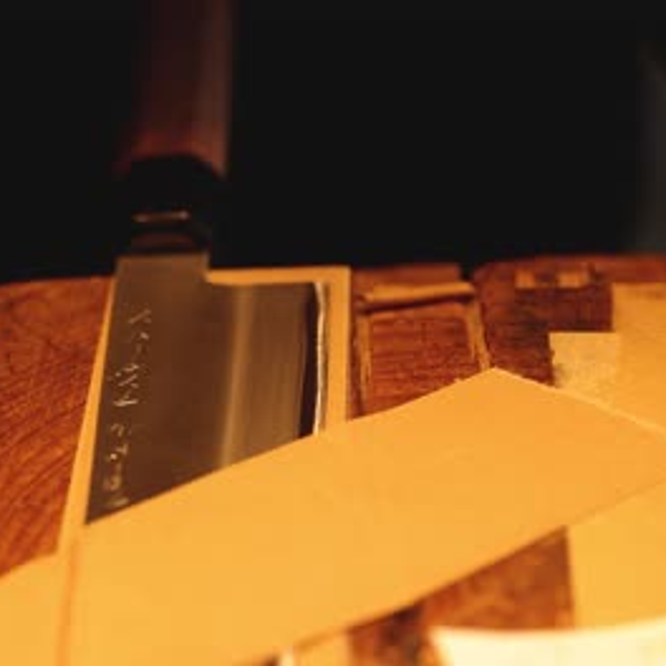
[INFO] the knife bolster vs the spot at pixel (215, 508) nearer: The spot at pixel (215, 508)
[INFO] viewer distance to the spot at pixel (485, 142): 0.605 metres
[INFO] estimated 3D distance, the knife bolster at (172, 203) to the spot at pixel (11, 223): 0.163 metres
